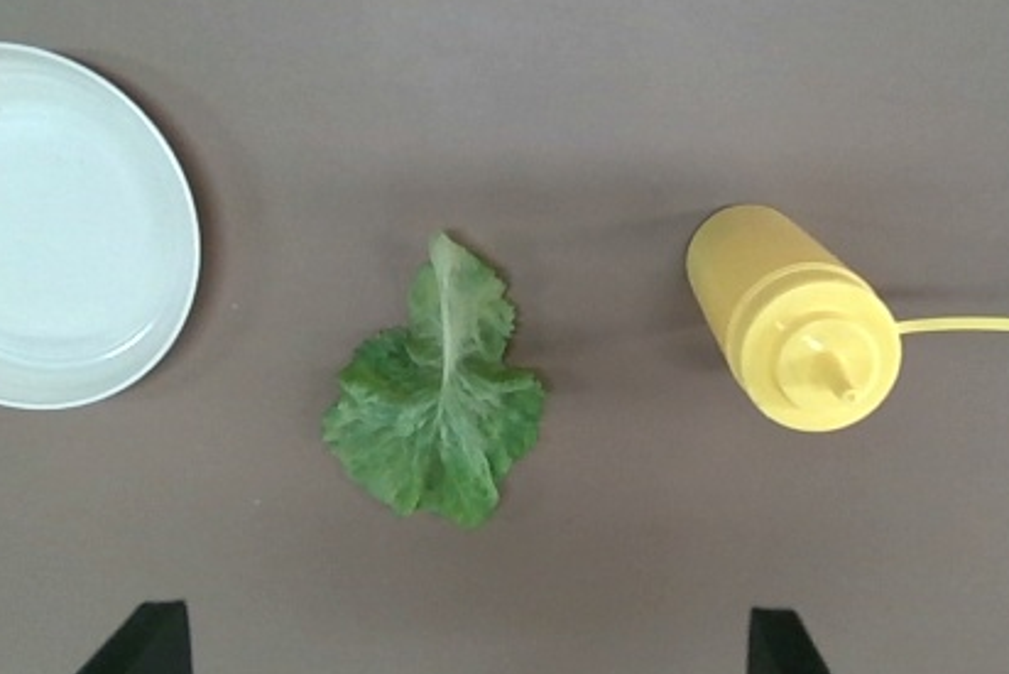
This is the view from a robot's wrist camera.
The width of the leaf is 10.7 cm.
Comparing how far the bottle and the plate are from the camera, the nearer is the bottle.
